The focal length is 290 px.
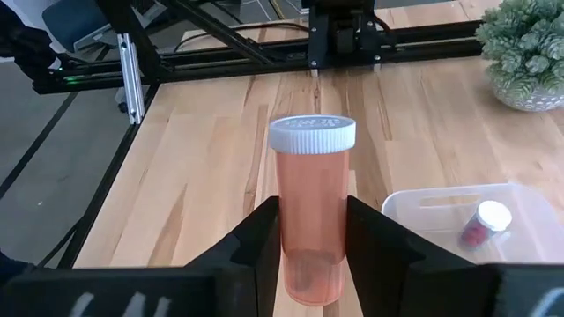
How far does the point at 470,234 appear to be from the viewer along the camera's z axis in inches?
11.29

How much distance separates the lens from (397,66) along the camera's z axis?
1.594 feet

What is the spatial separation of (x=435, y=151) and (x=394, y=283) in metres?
0.361

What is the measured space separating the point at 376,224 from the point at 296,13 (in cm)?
64.9

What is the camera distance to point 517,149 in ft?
1.183

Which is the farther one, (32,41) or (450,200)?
(32,41)

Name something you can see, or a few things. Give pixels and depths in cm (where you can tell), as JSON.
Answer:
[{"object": "clear tub", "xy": [458, 216]}, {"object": "orange medicine bottle", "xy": [310, 211], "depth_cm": 9.0}]

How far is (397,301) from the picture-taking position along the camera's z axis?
0.204 feet

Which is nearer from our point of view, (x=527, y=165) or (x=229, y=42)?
(x=527, y=165)

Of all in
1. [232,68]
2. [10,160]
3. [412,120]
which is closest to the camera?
[412,120]

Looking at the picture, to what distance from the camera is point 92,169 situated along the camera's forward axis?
159.7cm

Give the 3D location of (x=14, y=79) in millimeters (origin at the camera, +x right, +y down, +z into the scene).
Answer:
(-2226, -639, 2298)

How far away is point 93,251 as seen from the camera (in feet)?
1.182

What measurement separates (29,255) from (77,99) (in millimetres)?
1163

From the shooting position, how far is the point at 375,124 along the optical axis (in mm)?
419

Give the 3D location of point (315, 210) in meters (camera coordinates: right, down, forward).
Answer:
(0.009, 0.016, 0.090)

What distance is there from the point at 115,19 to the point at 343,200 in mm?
521

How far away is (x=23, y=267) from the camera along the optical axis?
33.2cm
